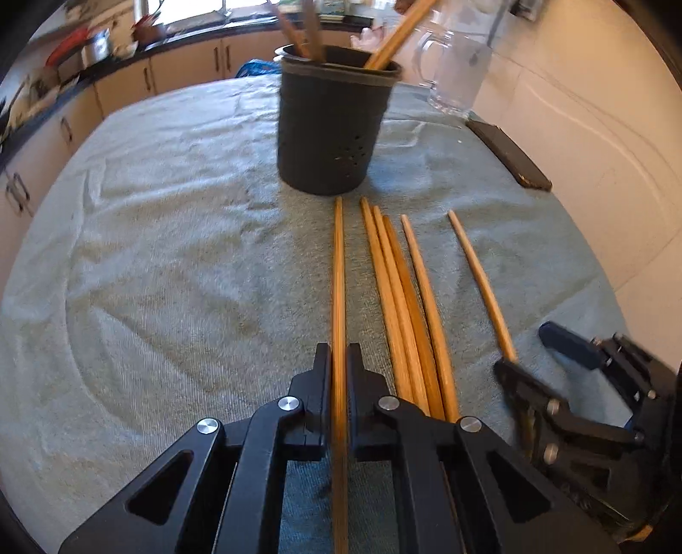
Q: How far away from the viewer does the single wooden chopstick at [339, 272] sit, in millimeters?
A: Roughly 153 mm
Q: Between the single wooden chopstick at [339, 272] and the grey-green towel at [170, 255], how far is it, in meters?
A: Roughly 0.111 m
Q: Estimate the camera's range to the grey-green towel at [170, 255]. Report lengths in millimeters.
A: Roughly 145 mm
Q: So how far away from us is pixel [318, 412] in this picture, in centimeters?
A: Roughly 7.3 cm
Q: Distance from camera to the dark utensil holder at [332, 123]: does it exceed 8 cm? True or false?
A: True
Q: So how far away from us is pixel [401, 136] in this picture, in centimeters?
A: Roughly 26.5 cm
